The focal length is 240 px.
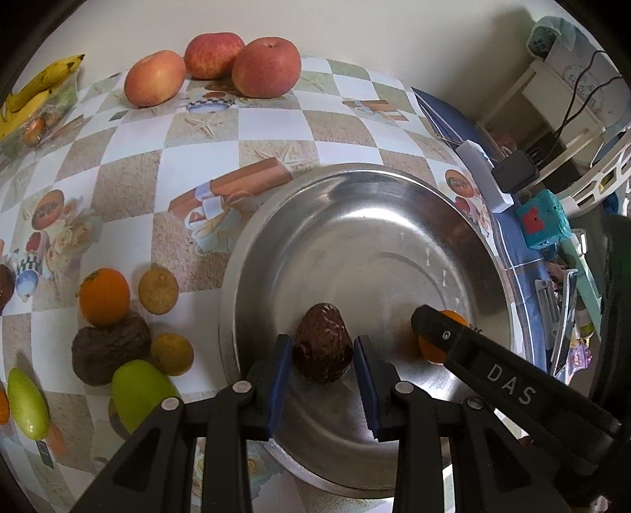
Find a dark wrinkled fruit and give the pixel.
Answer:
(108,349)

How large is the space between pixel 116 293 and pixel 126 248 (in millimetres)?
46

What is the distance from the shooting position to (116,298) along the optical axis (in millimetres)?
97

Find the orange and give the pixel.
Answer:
[430,349]

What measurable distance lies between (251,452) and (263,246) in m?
0.122

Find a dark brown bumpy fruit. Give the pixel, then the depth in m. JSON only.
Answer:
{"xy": [323, 347], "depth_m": 0.122}

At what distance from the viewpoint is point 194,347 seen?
12.5 centimetres

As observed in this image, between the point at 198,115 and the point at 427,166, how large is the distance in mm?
244

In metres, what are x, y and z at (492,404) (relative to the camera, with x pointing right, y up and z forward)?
(0.061, -0.044, 0.060)

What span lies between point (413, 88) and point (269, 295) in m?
0.487

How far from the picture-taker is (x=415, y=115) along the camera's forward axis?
0.292m

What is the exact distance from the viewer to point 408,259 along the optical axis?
19.0 cm

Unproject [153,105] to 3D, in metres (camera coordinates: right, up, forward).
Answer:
(-0.179, 0.185, 0.164)

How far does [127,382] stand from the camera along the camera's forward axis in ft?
0.258

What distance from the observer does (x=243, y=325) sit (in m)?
0.115

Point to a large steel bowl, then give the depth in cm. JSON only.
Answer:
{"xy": [355, 221], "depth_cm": 18.2}

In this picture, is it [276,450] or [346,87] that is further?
[346,87]

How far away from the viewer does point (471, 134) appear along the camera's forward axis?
1.186ft

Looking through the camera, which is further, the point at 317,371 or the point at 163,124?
the point at 163,124

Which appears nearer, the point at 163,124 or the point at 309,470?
the point at 309,470

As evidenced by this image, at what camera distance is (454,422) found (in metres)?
0.062
